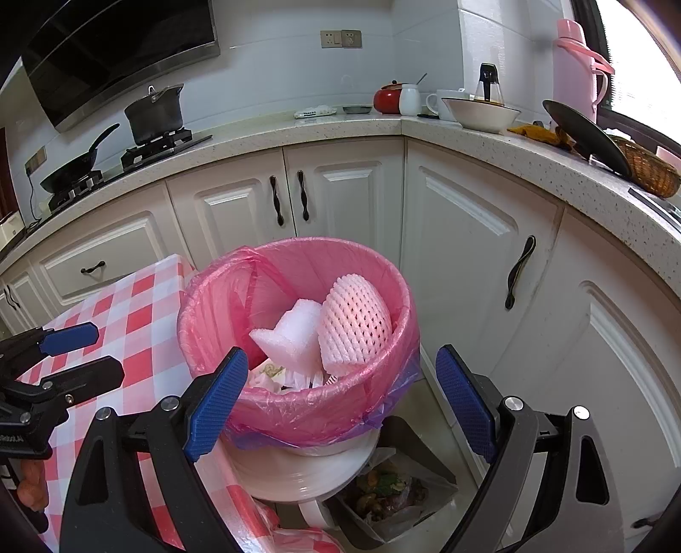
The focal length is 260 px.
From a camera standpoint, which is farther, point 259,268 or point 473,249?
point 473,249

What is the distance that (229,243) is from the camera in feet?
2.091

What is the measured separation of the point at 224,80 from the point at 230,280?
1.013m

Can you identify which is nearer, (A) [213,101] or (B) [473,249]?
(B) [473,249]

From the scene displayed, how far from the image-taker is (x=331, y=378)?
0.274 metres

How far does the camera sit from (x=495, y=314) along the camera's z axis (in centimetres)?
40.0

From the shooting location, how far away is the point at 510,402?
0.066 m

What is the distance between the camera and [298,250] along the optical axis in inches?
13.80

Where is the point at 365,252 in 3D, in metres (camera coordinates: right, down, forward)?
(0.028, -0.033, 0.314)

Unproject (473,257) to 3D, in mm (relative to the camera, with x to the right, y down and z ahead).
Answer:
(242, -42, 439)

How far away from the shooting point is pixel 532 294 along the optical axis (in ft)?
0.998

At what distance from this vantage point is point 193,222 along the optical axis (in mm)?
574

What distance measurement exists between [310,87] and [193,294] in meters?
1.041

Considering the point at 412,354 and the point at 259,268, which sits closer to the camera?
the point at 412,354

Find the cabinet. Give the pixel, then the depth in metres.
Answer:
(481, 238), 0.404 metres

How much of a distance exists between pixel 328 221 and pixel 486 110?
0.467 metres

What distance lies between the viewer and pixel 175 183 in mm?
501

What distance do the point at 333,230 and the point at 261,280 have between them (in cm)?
37.1
